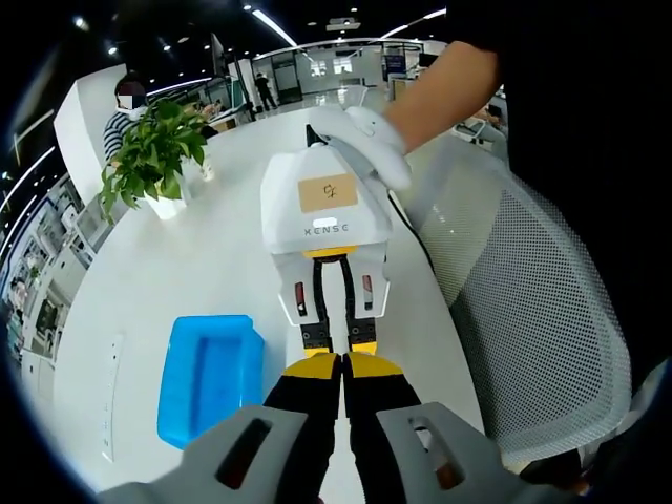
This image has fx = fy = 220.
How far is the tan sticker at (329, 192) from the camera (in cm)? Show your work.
Real size ≈ 2.4 cm
Edges: (300, 196), (356, 189)
Size in the image = sqrt((356 - 300)^2 + (196 - 189)^2) = 56 px
Distance = focal length * real size / size in the image = 220 * 2.4 / 56 = 9.4 cm
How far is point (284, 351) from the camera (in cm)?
24.0
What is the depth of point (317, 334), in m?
0.17
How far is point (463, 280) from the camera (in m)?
0.27
